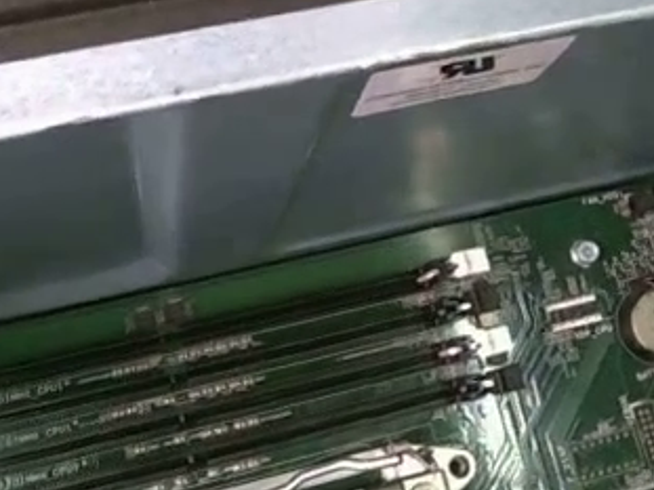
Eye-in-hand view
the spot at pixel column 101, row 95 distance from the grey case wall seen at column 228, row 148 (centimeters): 5.4
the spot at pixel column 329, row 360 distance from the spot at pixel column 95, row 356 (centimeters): 6.0
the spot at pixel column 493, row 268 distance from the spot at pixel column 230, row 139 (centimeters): 12.9
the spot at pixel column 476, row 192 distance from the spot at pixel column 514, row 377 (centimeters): 5.4
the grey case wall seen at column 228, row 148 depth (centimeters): 12.4
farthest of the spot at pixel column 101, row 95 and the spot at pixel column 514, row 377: spot at pixel column 514, row 377
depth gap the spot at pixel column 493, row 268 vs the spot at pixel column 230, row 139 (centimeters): 11.3
